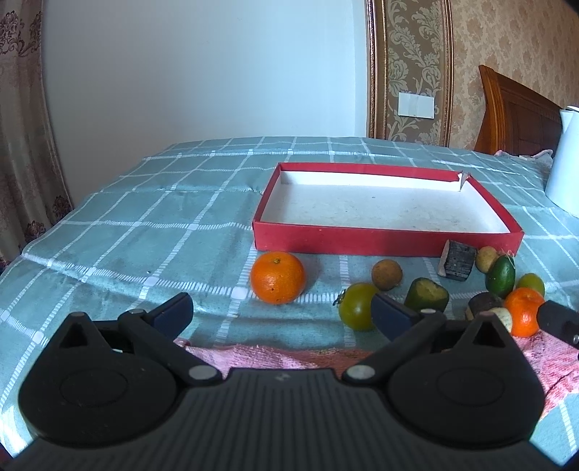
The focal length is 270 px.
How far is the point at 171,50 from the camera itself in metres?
0.725

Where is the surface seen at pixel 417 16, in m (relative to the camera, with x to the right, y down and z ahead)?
(0.500, -0.790, 0.670)

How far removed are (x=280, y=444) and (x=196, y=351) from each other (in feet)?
0.436

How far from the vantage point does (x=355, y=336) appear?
0.176 metres

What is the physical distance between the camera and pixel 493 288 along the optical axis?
188 mm

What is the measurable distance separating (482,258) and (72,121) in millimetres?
1231

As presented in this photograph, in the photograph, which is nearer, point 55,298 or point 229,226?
point 55,298

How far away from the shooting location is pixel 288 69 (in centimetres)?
82.0

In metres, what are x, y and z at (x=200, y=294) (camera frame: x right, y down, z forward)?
(-0.070, 0.055, 0.221)

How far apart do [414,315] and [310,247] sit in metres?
0.168

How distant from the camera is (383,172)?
1.288 ft

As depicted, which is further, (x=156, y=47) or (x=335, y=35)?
(x=335, y=35)

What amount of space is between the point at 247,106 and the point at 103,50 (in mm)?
615

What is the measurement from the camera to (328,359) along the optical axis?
0.499 ft

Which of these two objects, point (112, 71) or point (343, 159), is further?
point (112, 71)

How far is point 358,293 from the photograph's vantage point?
17.4 cm

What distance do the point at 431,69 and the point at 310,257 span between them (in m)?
0.989

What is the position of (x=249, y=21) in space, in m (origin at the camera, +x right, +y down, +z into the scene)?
(-0.111, -0.706, 0.714)

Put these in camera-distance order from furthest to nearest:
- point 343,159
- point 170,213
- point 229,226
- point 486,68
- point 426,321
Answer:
1. point 486,68
2. point 343,159
3. point 170,213
4. point 229,226
5. point 426,321

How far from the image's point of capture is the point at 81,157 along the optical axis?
82.8 cm

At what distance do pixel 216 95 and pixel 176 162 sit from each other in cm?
40.7

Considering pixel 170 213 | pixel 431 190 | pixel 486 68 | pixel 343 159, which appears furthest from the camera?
pixel 486 68

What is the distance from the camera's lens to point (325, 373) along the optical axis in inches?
2.38
